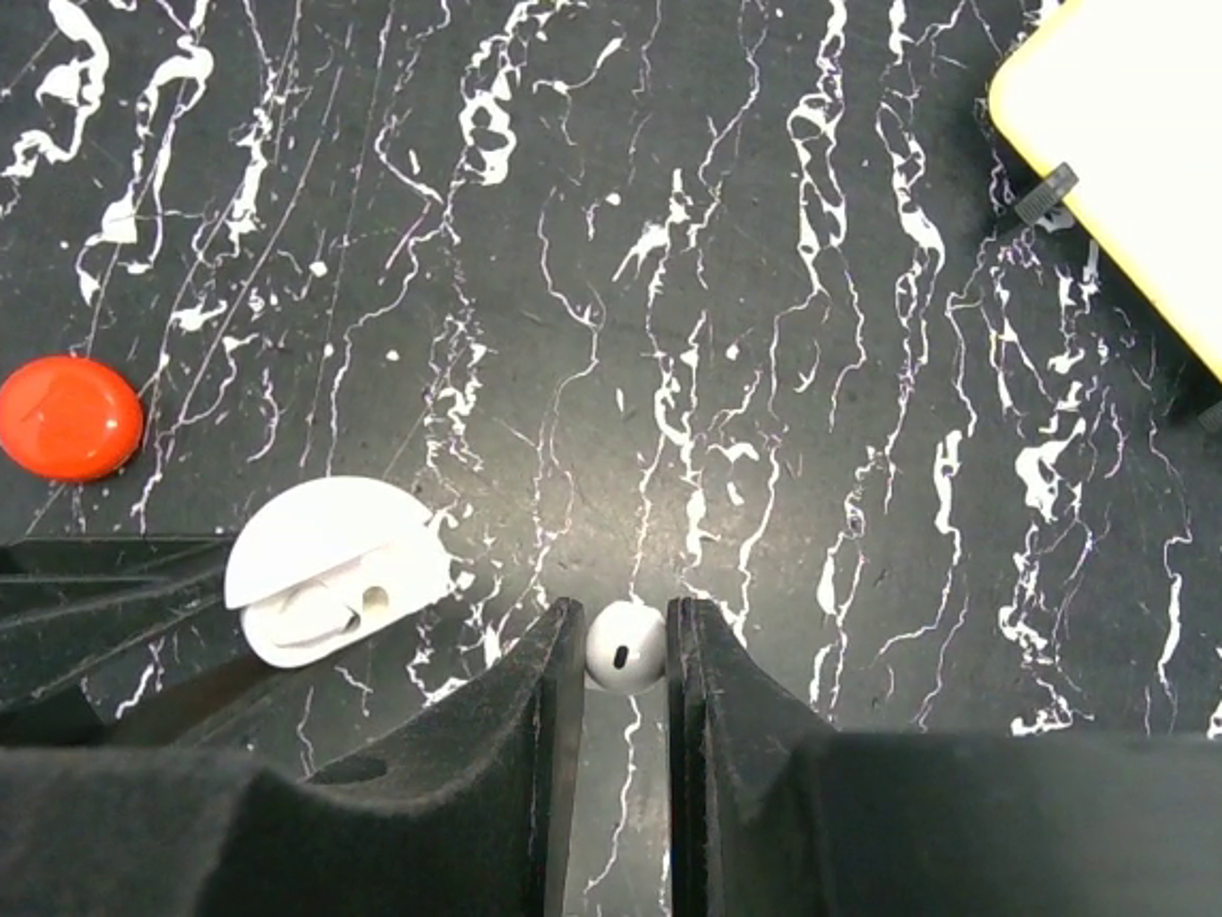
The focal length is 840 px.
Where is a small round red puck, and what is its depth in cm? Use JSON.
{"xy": [67, 416], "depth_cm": 32.1}
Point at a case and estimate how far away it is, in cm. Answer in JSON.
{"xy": [331, 572], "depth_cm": 19.3}
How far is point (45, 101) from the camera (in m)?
0.345
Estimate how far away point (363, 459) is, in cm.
36.4
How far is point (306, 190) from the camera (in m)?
0.365
